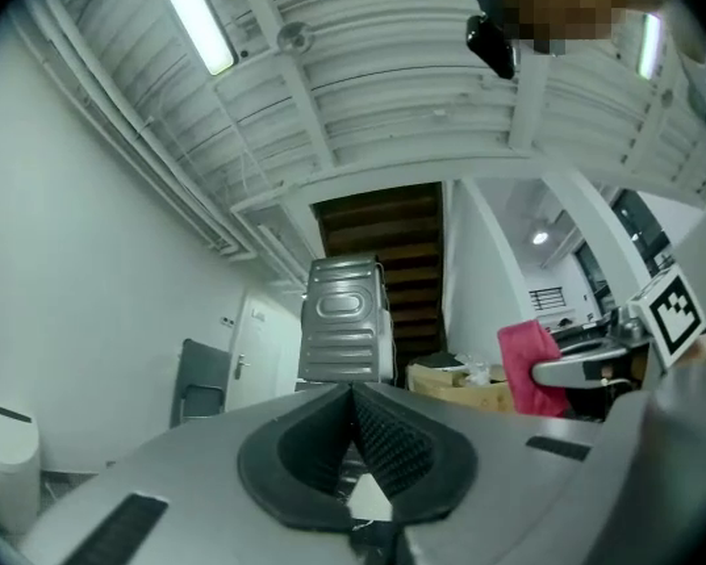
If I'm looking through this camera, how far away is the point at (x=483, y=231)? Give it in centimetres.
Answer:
126.8 centimetres.
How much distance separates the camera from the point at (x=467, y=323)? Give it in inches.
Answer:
I'd estimate 68.5 inches.
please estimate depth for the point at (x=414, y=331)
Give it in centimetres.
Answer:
251.9 centimetres.
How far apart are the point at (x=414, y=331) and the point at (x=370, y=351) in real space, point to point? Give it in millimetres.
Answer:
1674 millimetres or so.
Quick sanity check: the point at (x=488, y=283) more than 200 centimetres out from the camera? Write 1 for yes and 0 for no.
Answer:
0
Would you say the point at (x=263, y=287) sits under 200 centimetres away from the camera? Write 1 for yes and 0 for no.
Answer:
0
